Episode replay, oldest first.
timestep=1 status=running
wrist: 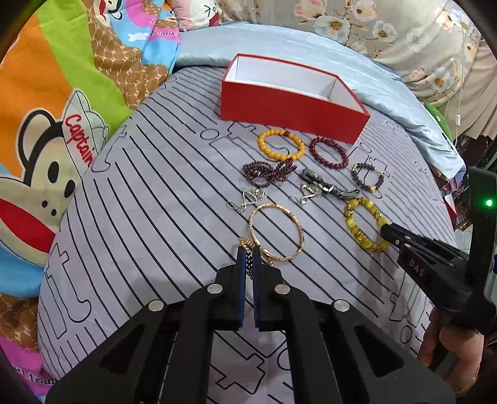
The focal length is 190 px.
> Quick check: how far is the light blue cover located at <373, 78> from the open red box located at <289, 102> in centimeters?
69.8 cm
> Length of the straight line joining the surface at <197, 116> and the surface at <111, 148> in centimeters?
14.2 cm
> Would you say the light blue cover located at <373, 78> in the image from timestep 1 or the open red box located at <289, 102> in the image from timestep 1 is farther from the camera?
the light blue cover
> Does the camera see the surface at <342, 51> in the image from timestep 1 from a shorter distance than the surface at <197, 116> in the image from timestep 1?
no
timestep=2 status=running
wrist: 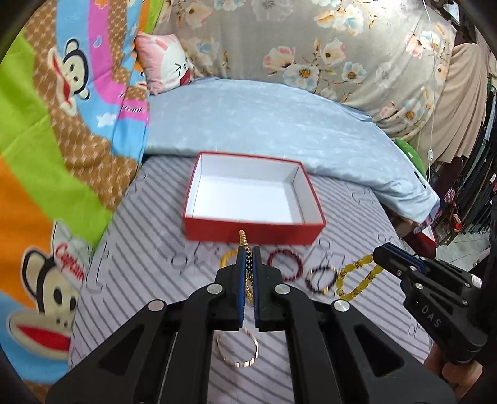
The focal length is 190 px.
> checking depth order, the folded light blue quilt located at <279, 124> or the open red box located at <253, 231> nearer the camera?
the open red box
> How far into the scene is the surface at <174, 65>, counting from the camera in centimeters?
71.6 cm
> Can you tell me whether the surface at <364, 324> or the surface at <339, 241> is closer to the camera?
the surface at <364, 324>
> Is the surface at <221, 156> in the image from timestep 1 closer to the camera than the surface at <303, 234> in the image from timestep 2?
yes
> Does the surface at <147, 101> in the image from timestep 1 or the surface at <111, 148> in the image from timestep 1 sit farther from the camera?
the surface at <147, 101> in the image from timestep 1
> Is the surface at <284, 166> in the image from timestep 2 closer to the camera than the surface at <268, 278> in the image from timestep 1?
no
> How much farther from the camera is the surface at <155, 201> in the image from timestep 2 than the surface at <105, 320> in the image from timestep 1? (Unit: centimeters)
24.1 cm
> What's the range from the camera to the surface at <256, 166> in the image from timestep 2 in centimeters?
42.4 cm
